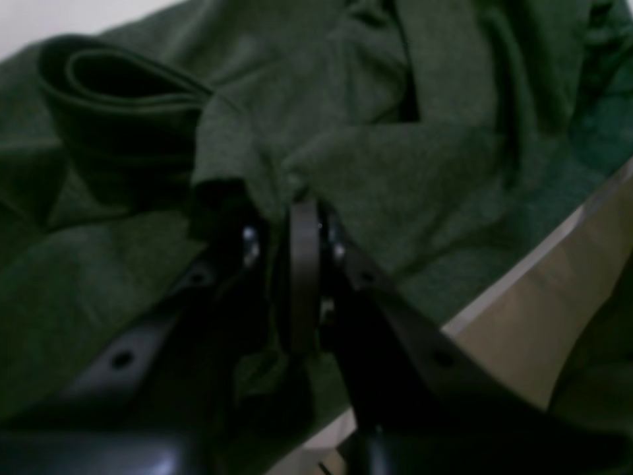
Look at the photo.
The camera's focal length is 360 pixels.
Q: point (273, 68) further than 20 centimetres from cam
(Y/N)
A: N
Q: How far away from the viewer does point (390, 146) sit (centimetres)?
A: 13.1 centimetres
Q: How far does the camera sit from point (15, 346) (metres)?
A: 0.099 metres
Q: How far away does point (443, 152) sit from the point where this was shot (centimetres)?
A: 14.1 centimetres
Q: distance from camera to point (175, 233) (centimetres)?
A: 11.5 centimetres
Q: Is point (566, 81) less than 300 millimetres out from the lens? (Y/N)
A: Y
